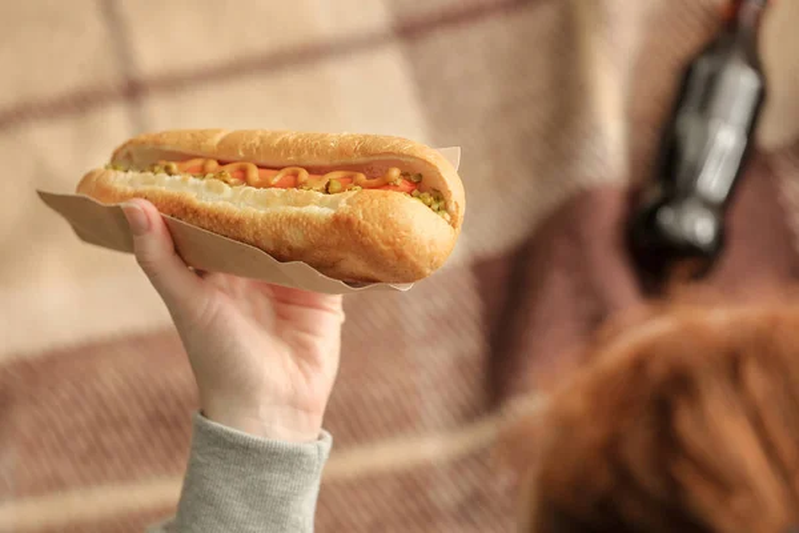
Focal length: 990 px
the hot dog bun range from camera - 42.5 centimetres.
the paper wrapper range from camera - 44.6 centimetres.
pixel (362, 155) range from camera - 43.1 centimetres.
